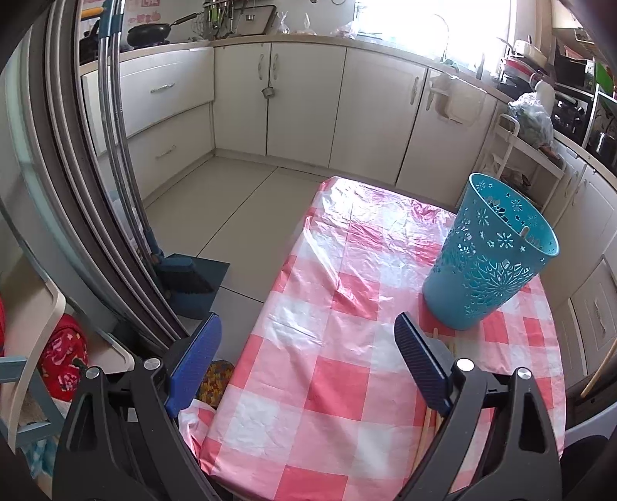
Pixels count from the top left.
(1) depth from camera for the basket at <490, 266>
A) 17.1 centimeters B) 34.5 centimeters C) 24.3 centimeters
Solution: A
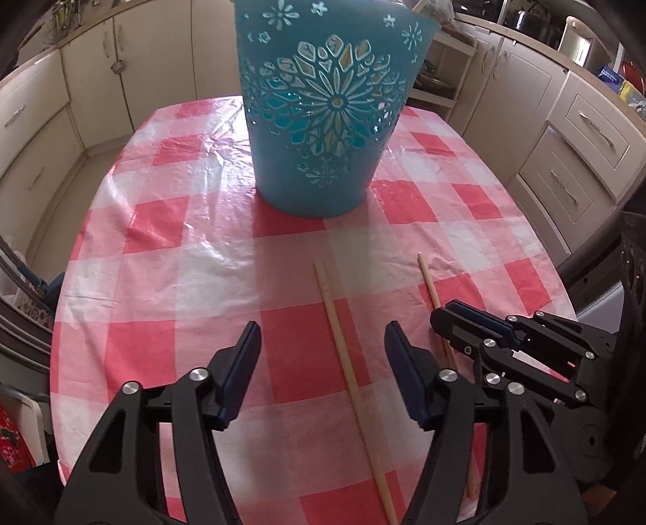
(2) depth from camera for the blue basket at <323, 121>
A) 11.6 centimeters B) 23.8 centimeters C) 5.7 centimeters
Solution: A
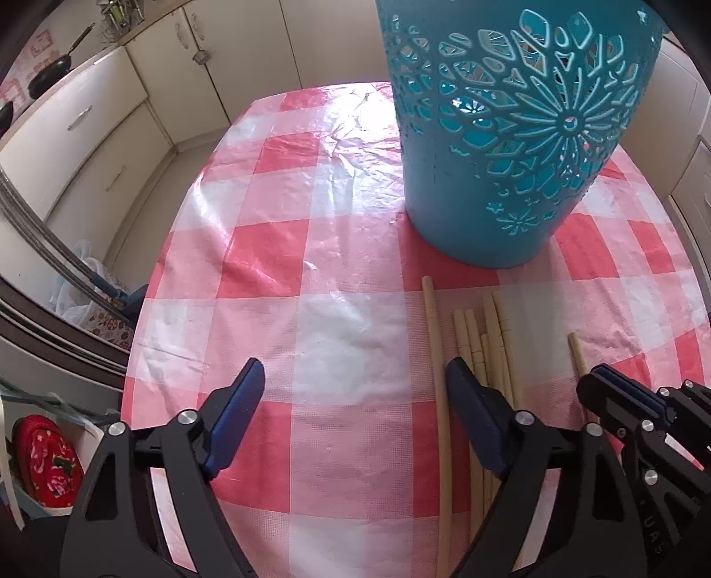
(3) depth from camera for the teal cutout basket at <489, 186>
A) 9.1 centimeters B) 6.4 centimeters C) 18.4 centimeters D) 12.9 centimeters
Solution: A
